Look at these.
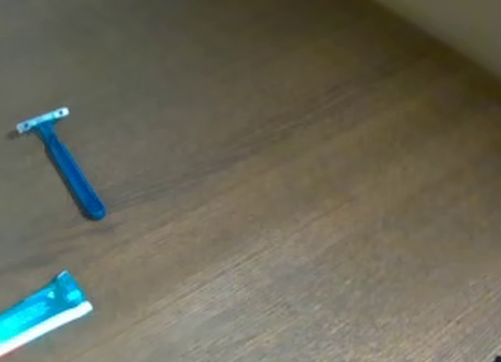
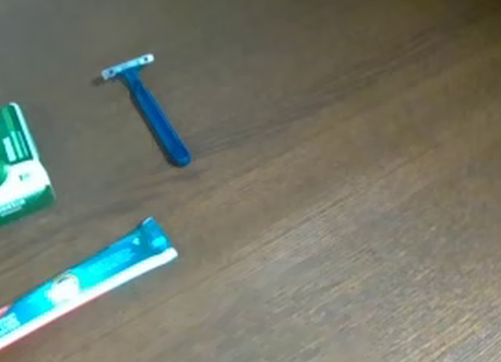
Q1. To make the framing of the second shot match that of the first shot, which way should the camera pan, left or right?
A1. Right.

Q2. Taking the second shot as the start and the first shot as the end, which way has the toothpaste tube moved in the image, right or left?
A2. Left.

